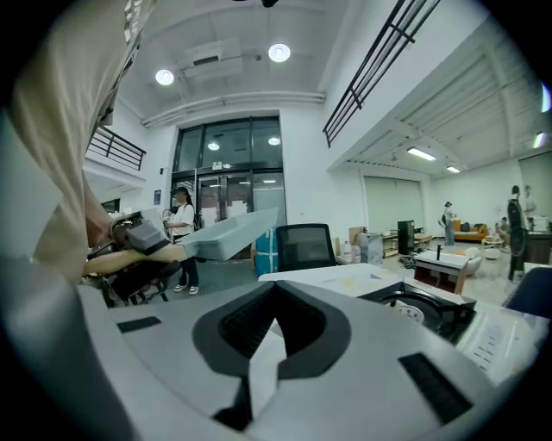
Distance (the surface at [373, 152], the surface at [357, 115]): 127 centimetres
farther from lens, the surface at [215, 107] or the surface at [175, 257]: the surface at [215, 107]
the surface at [192, 167] observed depth: 351 centimetres
distance camera to the surface at [222, 186]: 353 centimetres
